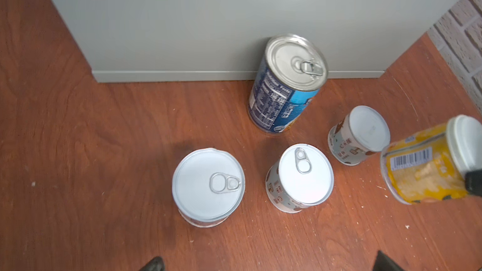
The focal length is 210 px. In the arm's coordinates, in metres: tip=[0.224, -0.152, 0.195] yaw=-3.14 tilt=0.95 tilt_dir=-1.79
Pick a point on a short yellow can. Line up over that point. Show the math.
Short yellow can: pixel (426, 162)
Going straight down, the gripper lands at: (222, 260)
Error right in the image: about 0.155 m
Error up in the image: about 0.073 m
Image right, in the arm's axes = (cos(yaw), sin(yaw)) = (cos(-3.14), sin(-3.14)) = (-1.000, -0.002)
Image up, in the arm's axes = (-sin(yaw), cos(yaw)) = (0.002, -1.000)
Move = error right * image right + error up * image up = 0.155 * (-1.000, -0.002) + 0.073 * (0.002, -1.000) = (-0.155, -0.073) m
Target = tip + move = (0.224, -0.152) + (-0.155, -0.073) = (0.069, -0.225) m
Length of the move = sqrt((-0.155)^2 + (-0.073)^2) = 0.171 m
Lined up before moving (within 0.02 m)? 0.171 >= 0.02, so no
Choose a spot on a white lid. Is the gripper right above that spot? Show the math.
White lid: pixel (207, 183)
Going straight down, the gripper lands at: (222, 260)
Error right in the image: about -0.029 m
Error up in the image: about 0.070 m
Image right, in the arm's axes = (cos(yaw), sin(yaw)) = (cos(-3.14), sin(-3.14)) = (-1.000, -0.002)
Image up, in the arm's axes = (-sin(yaw), cos(yaw)) = (0.002, -1.000)
Move = error right * image right + error up * image up = -0.029 * (-1.000, -0.002) + 0.070 * (0.002, -1.000) = (0.029, -0.070) m
Target = tip + move = (0.224, -0.152) + (0.029, -0.070) = (0.253, -0.222) m
Length of the move = sqrt(0.029^2 + (-0.070)^2) = 0.076 m
Lined up (within 0.02 m)? 0.076 >= 0.02, so no
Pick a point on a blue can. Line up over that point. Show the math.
Blue can: pixel (291, 77)
Going straight down, the gripper lands at: (222, 260)
Error right in the image: about 0.052 m
Error up in the image: about 0.185 m
Image right, in the arm's axes = (cos(yaw), sin(yaw)) = (cos(-3.14), sin(-3.14)) = (-1.000, -0.002)
Image up, in the arm's axes = (-sin(yaw), cos(yaw)) = (0.002, -1.000)
Move = error right * image right + error up * image up = 0.052 * (-1.000, -0.002) + 0.185 * (0.002, -1.000) = (-0.052, -0.185) m
Target = tip + move = (0.224, -0.152) + (-0.052, -0.185) = (0.172, -0.337) m
Length of the move = sqrt((-0.052)^2 + (-0.185)^2) = 0.192 m
Lined up before moving (within 0.02 m)? 0.192 >= 0.02, so no
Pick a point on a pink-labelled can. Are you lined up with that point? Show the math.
Pink-labelled can: pixel (360, 136)
Going straight down, the gripper lands at: (222, 260)
Error right in the image: about 0.182 m
Error up in the image: about 0.154 m
Image right, in the arm's axes = (cos(yaw), sin(yaw)) = (cos(-3.14), sin(-3.14)) = (-1.000, -0.002)
Image up, in the arm's axes = (-sin(yaw), cos(yaw)) = (0.002, -1.000)
Move = error right * image right + error up * image up = 0.182 * (-1.000, -0.002) + 0.154 * (0.002, -1.000) = (-0.182, -0.154) m
Target = tip + move = (0.224, -0.152) + (-0.182, -0.154) = (0.042, -0.306) m
Length of the move = sqrt((-0.182)^2 + (-0.154)^2) = 0.238 m
Lined up (within 0.02 m)? 0.238 >= 0.02, so no
